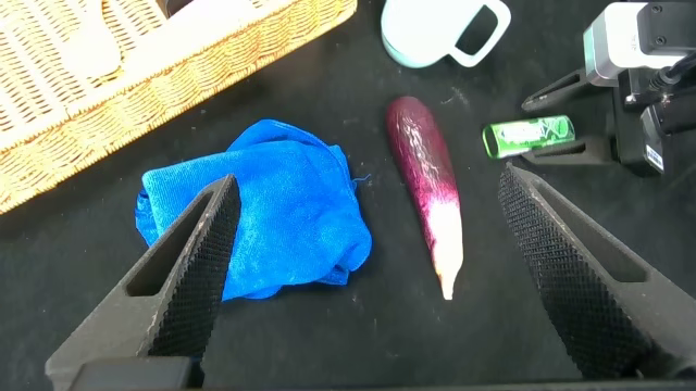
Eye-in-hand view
Work out which of the point at (67, 123) and the point at (401, 133) is closer to the camera. Answer in a sentence.
That would be the point at (67, 123).
Work out which of the blue cloth @ (261, 222) and the point at (286, 135) is closer to the camera. Answer in a sentence.
That would be the blue cloth @ (261, 222).
Work out which of the point at (400, 285) and the point at (302, 247) is closer to the camera. Answer in a sentence.
That would be the point at (302, 247).
I'd like the distance from the camera to the point at (210, 371). Answer in cm. Tell me briefly.
Roughly 25.5 cm.
Could you estimate how far the point at (72, 173) is from the camera (cm)? Answer in a sentence.
It's roughly 27.8 cm from the lens.
